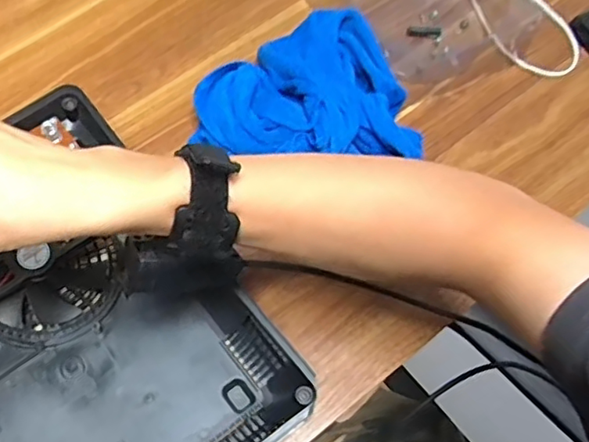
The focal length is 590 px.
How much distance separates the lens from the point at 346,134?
52.2cm

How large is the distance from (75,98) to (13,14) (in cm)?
18.2

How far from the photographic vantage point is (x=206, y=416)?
1.408ft

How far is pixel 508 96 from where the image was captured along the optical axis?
63.0 centimetres

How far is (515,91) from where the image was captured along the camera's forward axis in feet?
2.077

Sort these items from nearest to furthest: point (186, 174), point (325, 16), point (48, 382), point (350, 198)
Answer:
point (186, 174), point (350, 198), point (48, 382), point (325, 16)

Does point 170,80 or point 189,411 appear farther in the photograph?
point 170,80

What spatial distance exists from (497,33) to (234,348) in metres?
0.430

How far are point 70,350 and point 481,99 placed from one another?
1.495 ft

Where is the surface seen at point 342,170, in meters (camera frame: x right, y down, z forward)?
(0.026, -0.028, 0.348)

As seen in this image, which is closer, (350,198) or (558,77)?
(350,198)

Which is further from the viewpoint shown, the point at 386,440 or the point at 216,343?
the point at 386,440

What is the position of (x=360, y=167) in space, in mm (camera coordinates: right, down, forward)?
(36, -29, 352)

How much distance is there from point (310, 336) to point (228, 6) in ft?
1.192

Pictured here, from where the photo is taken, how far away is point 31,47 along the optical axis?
0.596 meters

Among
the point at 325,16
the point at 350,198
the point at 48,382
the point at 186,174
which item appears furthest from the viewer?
the point at 325,16

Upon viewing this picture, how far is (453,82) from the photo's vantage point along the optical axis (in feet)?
2.058

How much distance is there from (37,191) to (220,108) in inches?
10.43

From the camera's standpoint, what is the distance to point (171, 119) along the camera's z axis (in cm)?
56.4

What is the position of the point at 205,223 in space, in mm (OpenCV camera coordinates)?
(-47, 2, 309)

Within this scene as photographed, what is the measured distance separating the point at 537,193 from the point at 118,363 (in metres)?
0.403

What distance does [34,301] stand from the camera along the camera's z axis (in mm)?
439

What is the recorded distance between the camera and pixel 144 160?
314 millimetres
